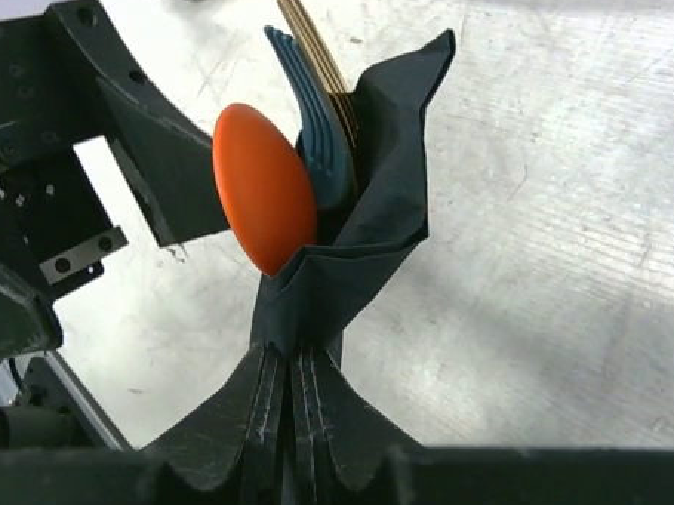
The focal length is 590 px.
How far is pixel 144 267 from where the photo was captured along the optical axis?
1.589 ft

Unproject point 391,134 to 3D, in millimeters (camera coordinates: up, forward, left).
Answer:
(26, 129, -12)

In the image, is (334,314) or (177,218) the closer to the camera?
(334,314)

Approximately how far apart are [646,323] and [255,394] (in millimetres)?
215

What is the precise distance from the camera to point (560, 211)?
28.8cm

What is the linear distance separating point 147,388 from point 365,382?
0.682 ft

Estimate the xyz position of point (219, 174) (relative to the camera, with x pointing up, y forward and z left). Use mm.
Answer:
(16, 122, 25)

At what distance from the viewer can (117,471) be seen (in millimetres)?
30

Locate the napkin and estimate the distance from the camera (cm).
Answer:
[375,216], 12.5 cm

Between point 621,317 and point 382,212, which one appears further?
point 621,317

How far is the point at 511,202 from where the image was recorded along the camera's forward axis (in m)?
0.304

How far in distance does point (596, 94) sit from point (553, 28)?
0.045m

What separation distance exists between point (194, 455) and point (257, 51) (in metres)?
0.420

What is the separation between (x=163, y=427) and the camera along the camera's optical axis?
43.0cm

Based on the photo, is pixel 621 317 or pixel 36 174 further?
pixel 621 317

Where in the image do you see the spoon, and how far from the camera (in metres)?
(264, 187), 0.125 metres

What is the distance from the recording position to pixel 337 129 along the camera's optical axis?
130mm

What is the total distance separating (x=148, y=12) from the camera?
1.842 ft

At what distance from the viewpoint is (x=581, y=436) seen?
0.262 metres
